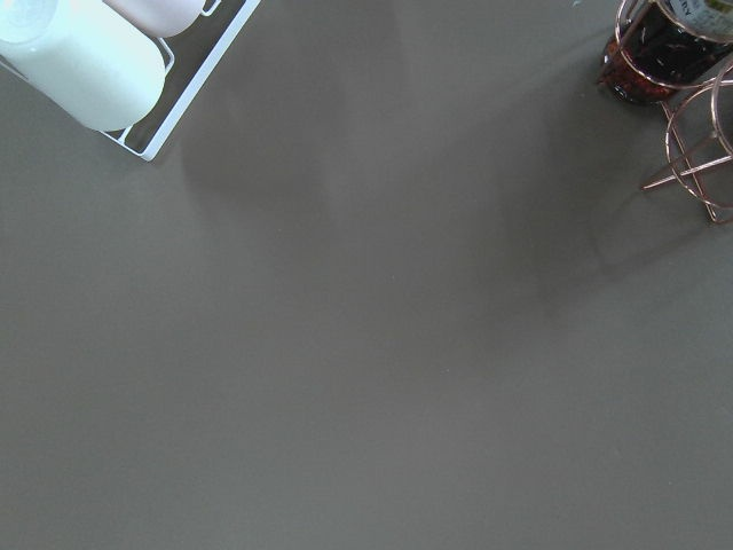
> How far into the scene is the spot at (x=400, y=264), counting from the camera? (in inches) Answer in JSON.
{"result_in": 16.1}
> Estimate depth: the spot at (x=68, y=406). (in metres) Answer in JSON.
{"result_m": 0.425}
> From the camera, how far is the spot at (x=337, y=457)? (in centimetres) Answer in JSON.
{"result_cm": 39.8}
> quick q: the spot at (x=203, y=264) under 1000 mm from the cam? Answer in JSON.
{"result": true}
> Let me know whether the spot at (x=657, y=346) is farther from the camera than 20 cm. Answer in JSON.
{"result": true}
